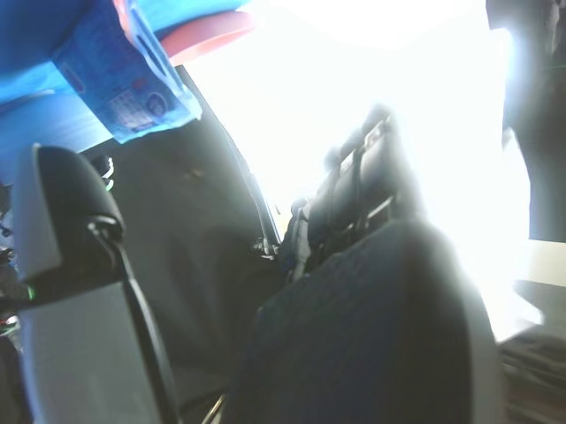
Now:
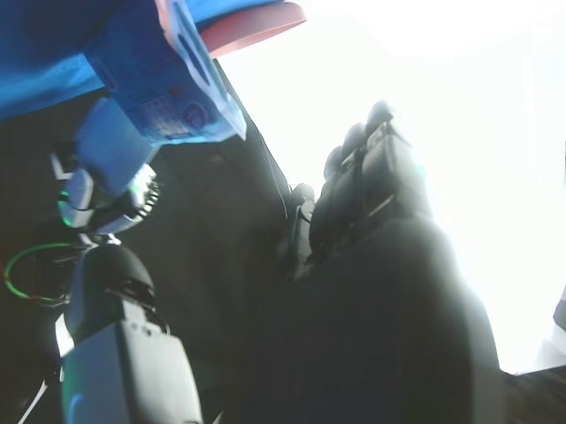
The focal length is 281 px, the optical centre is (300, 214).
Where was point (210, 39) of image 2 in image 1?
[170, 46]
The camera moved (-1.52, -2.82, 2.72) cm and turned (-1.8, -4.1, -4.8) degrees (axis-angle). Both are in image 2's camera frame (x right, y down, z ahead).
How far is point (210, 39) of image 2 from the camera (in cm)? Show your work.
Match in image 1: (170, 46)
Lens distortion: too large to triangulate
Depth ≈ 24.9 cm
